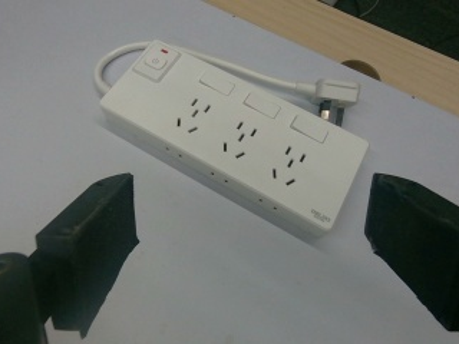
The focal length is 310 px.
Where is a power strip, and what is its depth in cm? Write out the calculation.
Location: (234, 135)
Edges: (118, 81), (345, 195)
Size in the image = sqrt((345 - 118)^2 + (195 - 81)^2) = 254 px
Physical size: about 21.0 cm
Distance from the camera = focal length * physical size / size in the image = 310 * 21.0 / 254 = 25.6 cm
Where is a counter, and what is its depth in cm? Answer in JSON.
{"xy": [5, 92], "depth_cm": 29.3}
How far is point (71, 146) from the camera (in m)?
0.273
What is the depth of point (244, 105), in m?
0.263
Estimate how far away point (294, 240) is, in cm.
24.7
